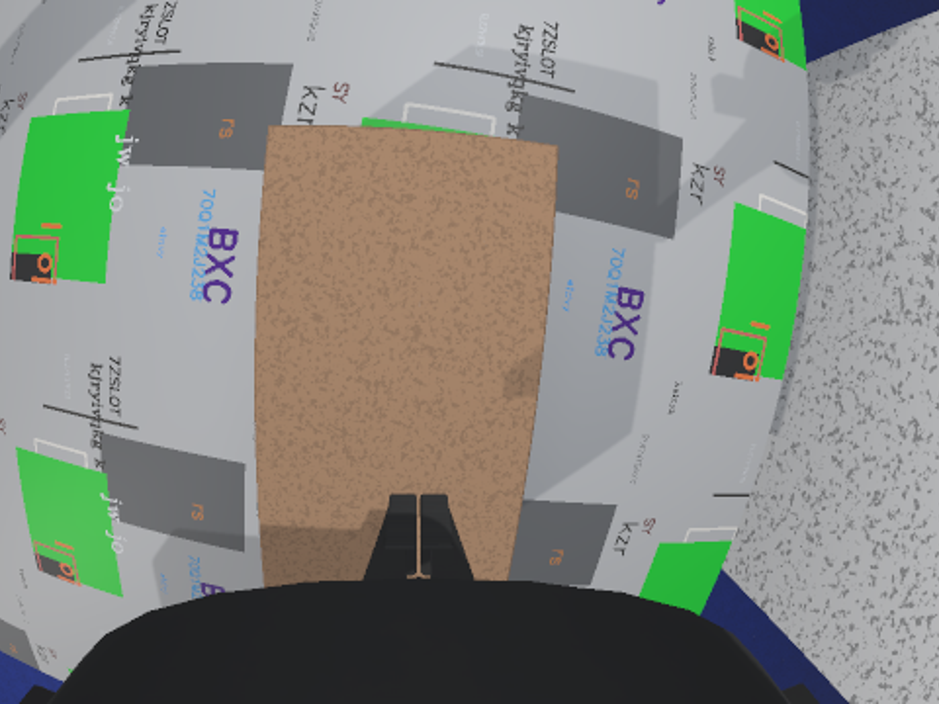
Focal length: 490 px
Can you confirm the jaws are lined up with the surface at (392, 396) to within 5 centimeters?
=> yes
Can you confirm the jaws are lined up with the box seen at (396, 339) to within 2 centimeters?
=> no
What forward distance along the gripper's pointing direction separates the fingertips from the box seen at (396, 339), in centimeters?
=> 2.9 centimeters
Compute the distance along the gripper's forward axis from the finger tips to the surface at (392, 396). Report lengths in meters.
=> 0.029 meters
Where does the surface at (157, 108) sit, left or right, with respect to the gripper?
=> left
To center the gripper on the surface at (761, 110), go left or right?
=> right
